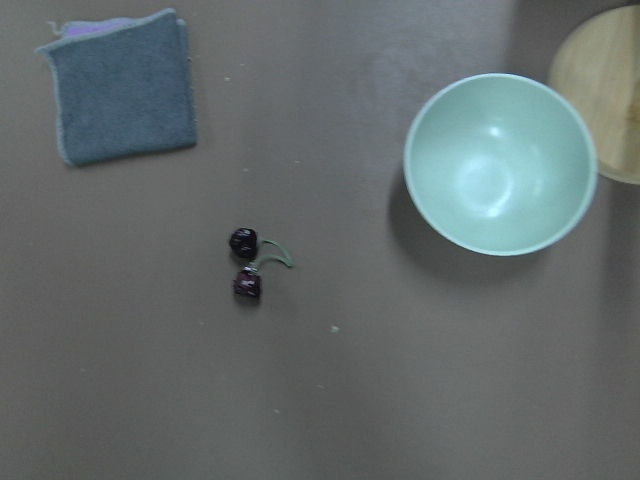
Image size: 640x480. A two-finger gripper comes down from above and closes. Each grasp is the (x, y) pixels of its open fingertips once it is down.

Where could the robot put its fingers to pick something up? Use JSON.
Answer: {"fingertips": [[219, 236], [274, 249]]}

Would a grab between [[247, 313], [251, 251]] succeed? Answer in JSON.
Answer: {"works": false, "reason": "blocked"}

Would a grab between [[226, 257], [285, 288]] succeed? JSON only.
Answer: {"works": false, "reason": "blocked"}

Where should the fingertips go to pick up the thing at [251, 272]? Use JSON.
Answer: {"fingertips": [[226, 284], [273, 283]]}

